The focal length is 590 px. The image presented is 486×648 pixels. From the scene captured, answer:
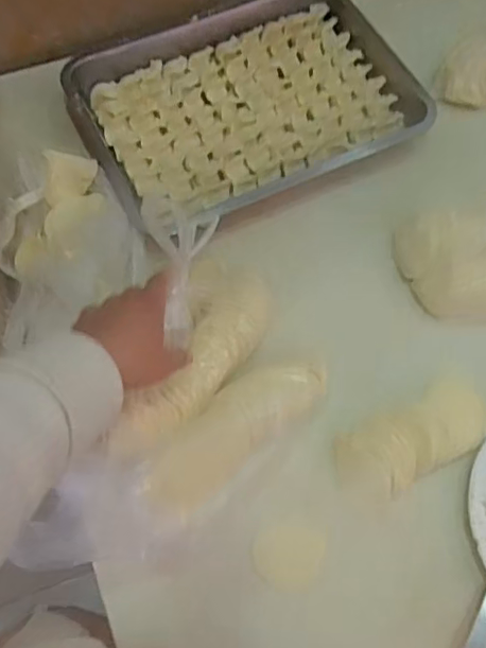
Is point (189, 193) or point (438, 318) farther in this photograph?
point (189, 193)

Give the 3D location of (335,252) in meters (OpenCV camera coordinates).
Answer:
(0.104, -0.079, 0.666)

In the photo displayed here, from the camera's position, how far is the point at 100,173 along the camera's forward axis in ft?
2.249

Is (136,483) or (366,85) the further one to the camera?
(366,85)

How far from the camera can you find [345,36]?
2.639ft

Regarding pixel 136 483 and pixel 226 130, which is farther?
pixel 226 130

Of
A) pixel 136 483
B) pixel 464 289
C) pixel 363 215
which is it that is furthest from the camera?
pixel 363 215

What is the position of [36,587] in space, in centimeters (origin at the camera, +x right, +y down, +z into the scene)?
(-33.7, 43.0, 96.3)

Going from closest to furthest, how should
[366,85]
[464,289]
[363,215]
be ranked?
[464,289] → [363,215] → [366,85]

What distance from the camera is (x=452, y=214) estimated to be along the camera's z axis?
642 millimetres

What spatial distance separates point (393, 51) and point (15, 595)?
0.971 m

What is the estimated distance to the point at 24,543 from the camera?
1.518 feet

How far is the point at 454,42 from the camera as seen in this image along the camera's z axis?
76.2 cm

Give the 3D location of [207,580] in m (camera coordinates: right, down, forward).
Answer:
(-0.032, 0.231, 0.529)

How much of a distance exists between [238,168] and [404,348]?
29.8cm

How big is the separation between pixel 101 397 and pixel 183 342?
6.08 inches

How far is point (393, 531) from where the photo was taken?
0.543 m

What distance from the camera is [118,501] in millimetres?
520

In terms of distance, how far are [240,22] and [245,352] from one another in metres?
0.478

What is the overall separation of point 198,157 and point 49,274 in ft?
0.791

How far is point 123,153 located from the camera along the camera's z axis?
728 millimetres

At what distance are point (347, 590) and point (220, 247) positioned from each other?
0.367 m

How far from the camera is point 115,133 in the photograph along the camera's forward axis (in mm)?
740
